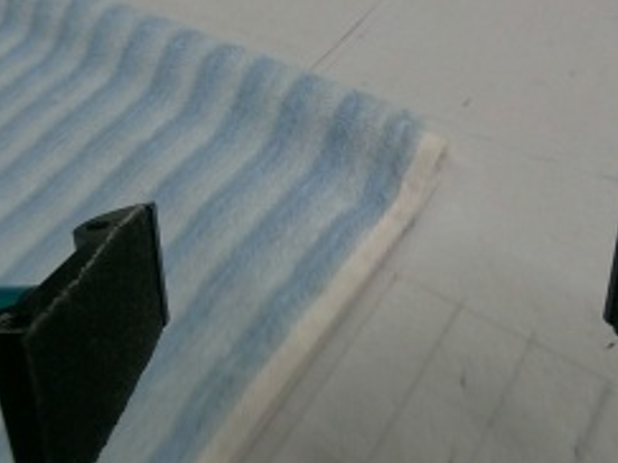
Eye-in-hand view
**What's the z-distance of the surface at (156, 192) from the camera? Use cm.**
18.2 centimetres.

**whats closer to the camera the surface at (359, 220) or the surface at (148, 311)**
The surface at (148, 311).

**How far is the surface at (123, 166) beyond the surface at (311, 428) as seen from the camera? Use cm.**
5.8 centimetres.

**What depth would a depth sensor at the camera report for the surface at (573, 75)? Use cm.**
18.7 centimetres.

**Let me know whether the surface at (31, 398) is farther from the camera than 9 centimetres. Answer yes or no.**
No.

